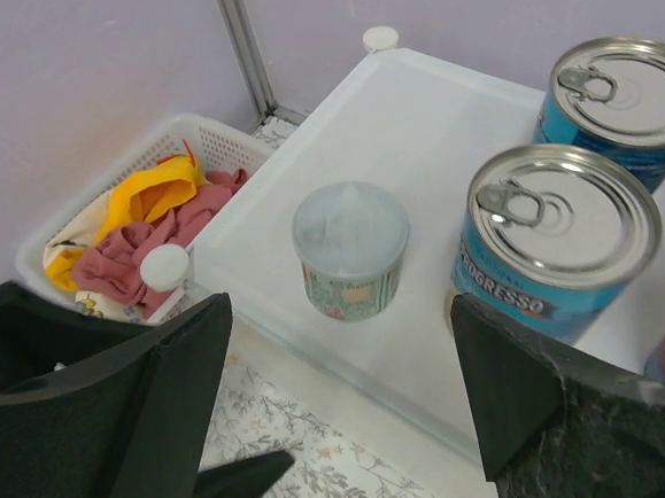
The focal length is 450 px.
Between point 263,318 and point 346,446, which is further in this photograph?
point 346,446

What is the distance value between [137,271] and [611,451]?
566mm

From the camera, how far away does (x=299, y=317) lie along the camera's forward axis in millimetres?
303

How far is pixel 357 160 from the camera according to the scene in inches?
14.60

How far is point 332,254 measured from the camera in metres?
0.249

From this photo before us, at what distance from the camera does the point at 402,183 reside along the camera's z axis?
357 mm

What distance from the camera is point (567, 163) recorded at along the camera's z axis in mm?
220

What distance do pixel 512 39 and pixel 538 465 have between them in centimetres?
52.3

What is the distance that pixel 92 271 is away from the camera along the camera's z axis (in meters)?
0.577

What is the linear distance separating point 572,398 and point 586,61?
0.255 metres

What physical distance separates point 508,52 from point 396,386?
42.4 centimetres

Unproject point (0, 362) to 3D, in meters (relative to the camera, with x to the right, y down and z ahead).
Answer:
(-0.159, 0.054, 0.218)

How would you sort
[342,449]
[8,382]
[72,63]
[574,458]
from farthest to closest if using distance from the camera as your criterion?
[72,63] → [342,449] → [8,382] → [574,458]

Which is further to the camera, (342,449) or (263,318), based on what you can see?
(342,449)

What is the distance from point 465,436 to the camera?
0.251 meters

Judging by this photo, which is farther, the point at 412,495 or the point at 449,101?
the point at 412,495

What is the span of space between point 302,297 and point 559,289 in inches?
6.72

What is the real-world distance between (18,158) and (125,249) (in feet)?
0.612

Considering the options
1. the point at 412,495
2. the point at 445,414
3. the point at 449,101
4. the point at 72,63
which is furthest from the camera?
the point at 72,63

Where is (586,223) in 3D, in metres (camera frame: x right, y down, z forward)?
(0.116, -0.012, 0.202)

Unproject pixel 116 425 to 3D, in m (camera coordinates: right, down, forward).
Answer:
(-0.036, 0.030, 0.076)

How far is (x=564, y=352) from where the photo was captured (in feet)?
0.299

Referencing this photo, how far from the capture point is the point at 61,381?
79mm
